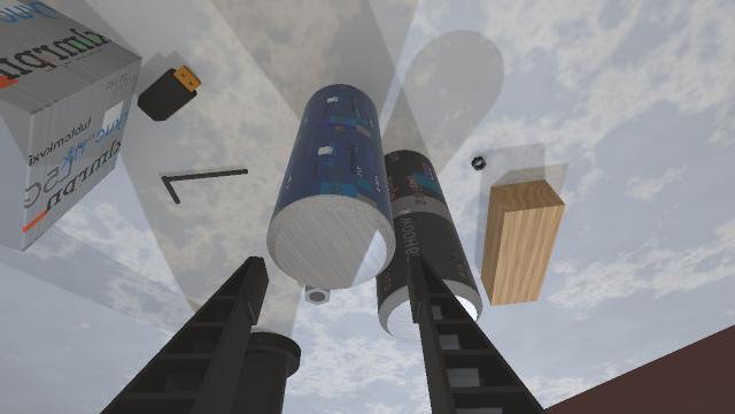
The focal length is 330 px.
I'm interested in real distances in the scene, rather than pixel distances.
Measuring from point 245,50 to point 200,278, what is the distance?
0.781 ft

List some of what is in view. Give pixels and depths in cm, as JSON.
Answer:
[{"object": "nut", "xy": [478, 160], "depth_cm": 25.8}, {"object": "plug", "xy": [169, 93], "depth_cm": 21.4}, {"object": "block", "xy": [519, 240], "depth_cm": 27.2}, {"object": "hex key", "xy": [196, 176], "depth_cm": 26.0}, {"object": "can", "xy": [334, 196], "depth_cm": 12.0}]

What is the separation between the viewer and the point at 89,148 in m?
0.20

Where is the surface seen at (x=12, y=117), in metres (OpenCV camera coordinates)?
(-0.149, -0.037, 0.138)

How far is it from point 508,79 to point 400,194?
0.11m

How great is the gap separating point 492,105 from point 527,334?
0.33 m

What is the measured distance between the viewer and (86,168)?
210 mm

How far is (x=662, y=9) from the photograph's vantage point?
0.662ft

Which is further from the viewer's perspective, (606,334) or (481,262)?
(606,334)

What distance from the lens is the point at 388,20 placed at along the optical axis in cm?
20.1

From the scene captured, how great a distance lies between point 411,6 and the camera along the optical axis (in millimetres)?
196

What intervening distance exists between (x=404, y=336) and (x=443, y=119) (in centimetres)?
15.3

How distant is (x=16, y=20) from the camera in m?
0.17

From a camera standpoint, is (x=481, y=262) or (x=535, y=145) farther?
(x=481, y=262)

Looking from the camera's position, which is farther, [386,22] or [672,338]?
[672,338]

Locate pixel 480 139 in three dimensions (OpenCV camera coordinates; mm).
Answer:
(87, -52, 252)

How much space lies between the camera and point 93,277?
33.4 centimetres

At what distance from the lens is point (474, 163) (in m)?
0.26
